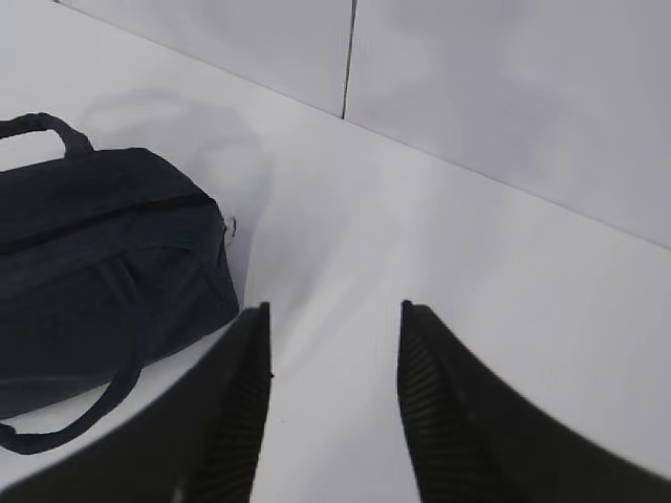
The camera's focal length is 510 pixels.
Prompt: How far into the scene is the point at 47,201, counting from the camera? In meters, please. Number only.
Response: 0.335

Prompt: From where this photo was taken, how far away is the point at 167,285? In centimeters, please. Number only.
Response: 37.1

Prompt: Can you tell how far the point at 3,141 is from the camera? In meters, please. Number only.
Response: 0.573

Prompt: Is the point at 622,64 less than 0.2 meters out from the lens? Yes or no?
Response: No.

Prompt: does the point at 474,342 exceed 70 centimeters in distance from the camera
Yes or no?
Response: No.

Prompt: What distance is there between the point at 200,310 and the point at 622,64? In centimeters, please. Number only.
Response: 38.0

